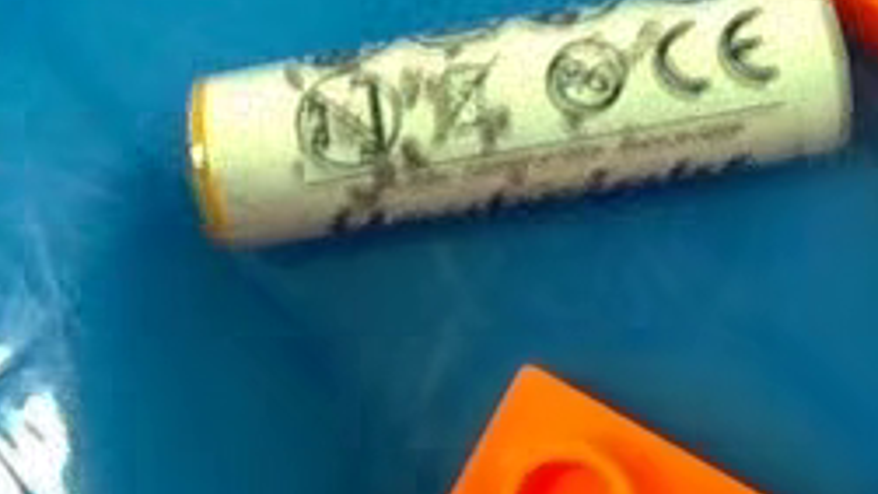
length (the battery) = 4.8 centimetres.
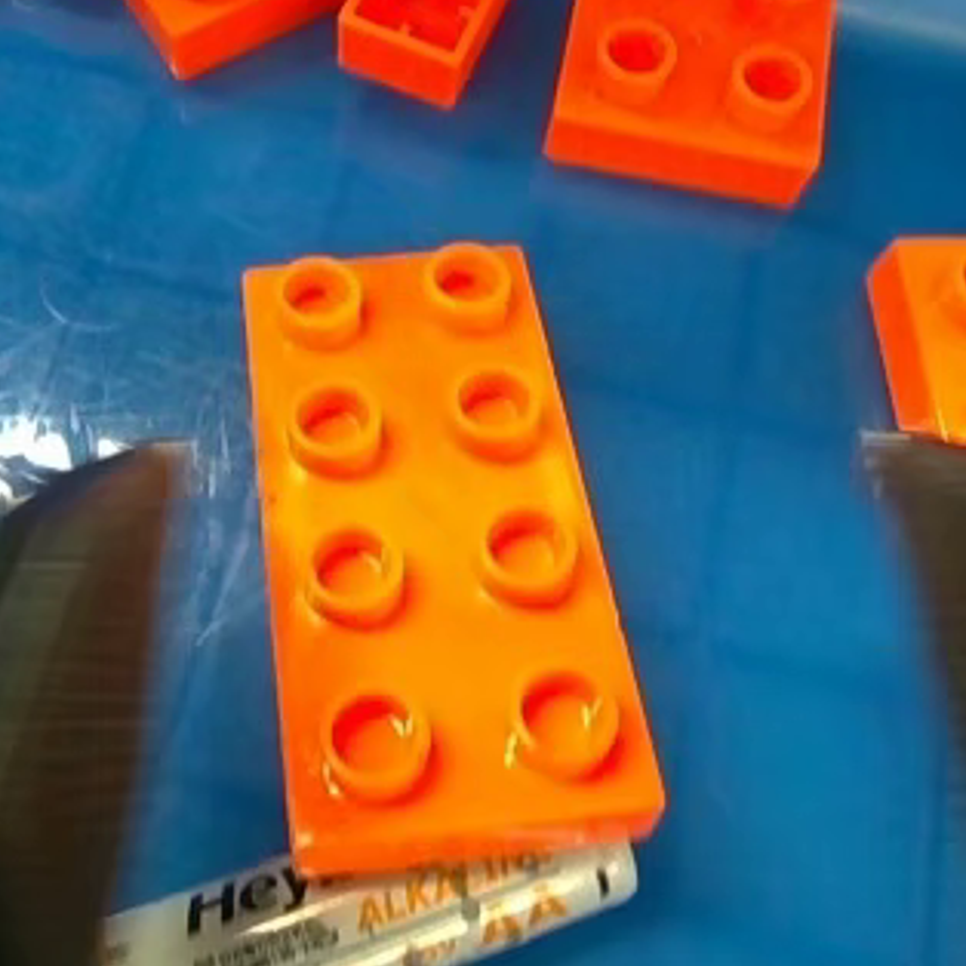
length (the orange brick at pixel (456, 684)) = 6.5 centimetres.
